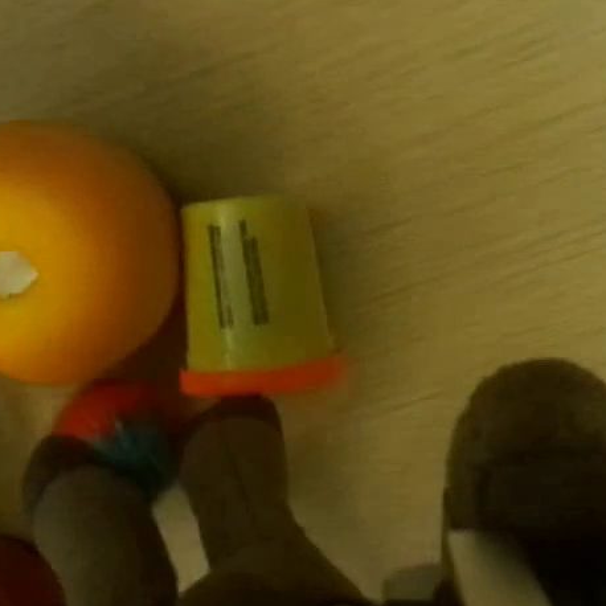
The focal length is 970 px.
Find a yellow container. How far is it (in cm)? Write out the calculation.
Pixel: (262, 346)
Edges: (252, 198), (262, 393)
Apparent span = √((262 − 252)² + (393 − 198)²) = 195 px
Real span ≈ 5.5 cm
Depth = focal length × real span / apparent span = 970 × 5.5 / 195 = 27.4 cm
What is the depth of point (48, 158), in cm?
25.0
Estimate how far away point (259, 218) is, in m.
0.272
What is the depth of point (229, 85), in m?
0.297
